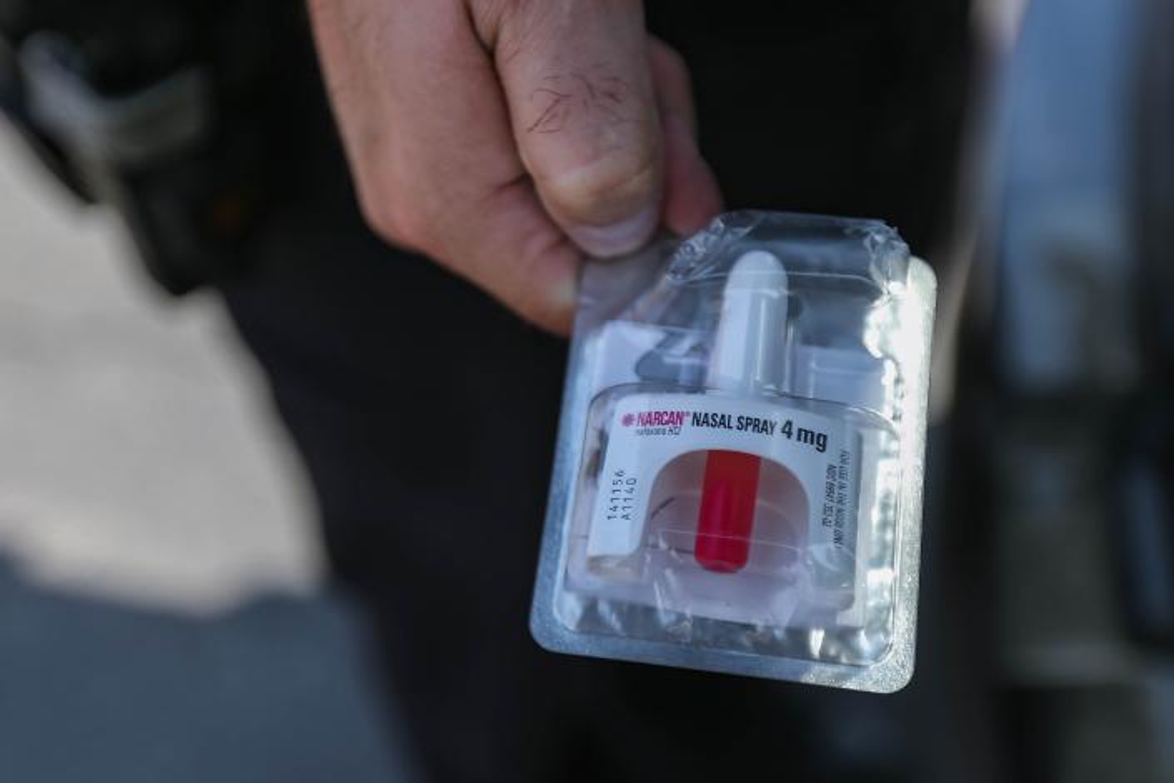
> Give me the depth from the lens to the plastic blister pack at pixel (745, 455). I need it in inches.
Roughly 14.6 in from the viewpoint.
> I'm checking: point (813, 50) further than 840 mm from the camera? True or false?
False
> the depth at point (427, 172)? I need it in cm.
38.9 cm, roughly.
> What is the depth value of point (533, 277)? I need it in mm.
About 407 mm from the camera.
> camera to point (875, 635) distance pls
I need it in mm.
It's about 389 mm away.
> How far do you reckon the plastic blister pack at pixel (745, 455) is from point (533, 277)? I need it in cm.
I get 6.3 cm.
